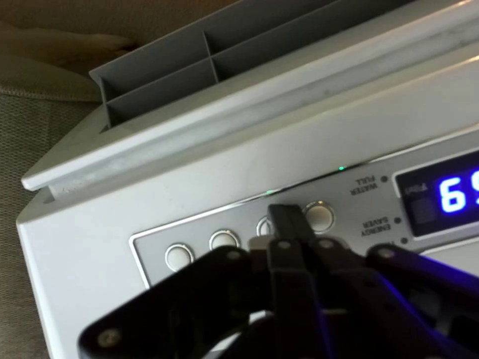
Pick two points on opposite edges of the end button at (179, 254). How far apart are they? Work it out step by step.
Actual span ≈ 1.5 cm
Endpoints: (166, 263), (189, 249)
Span in the image = √((189 - 166)² + (263 - 249)²) = 27 px
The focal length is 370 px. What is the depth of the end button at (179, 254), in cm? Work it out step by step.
Depth = focal length × actual span / span in the image = 370 × 1.5 / 27 = 20.6 cm
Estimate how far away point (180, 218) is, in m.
0.19
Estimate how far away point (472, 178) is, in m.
0.16
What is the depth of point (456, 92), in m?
0.15
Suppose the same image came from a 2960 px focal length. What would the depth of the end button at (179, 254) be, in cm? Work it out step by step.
Depth = focal length × actual span / span in the image = 2960 × 1.5 / 27 = 164.4 cm
